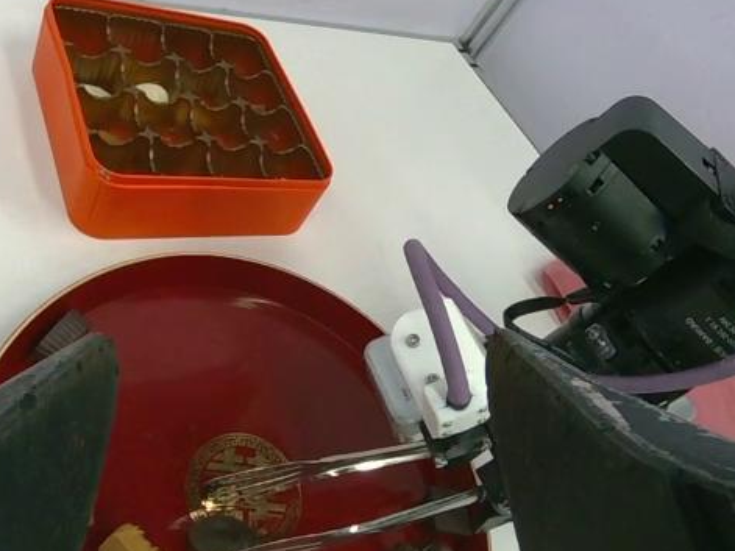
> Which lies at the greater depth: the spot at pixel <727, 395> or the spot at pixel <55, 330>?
The spot at pixel <727, 395>
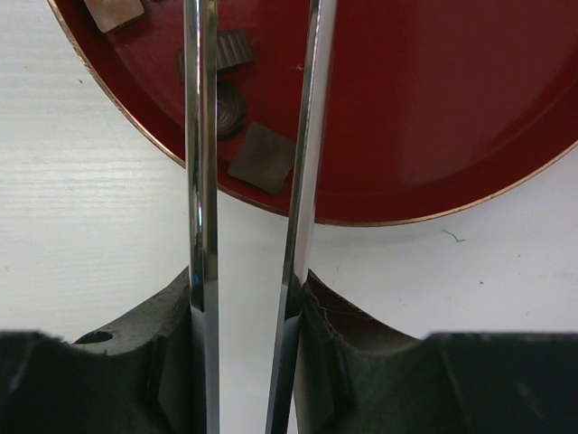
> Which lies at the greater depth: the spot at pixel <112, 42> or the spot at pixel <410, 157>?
The spot at pixel <410, 157>
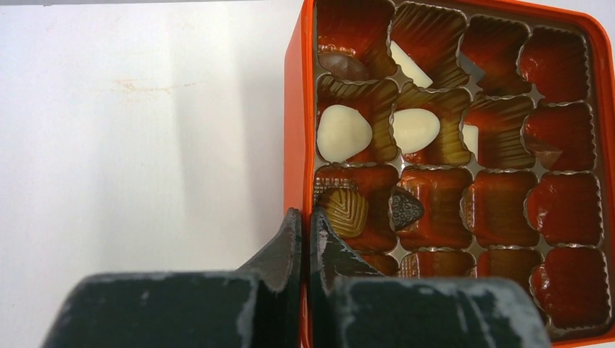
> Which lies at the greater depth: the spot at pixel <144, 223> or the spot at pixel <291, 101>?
The spot at pixel <144, 223>
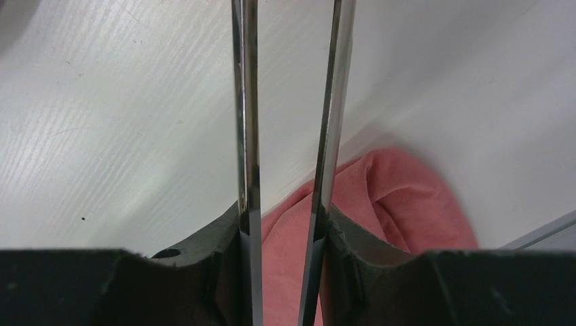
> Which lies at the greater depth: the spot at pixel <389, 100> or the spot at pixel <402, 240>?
The spot at pixel <402, 240>
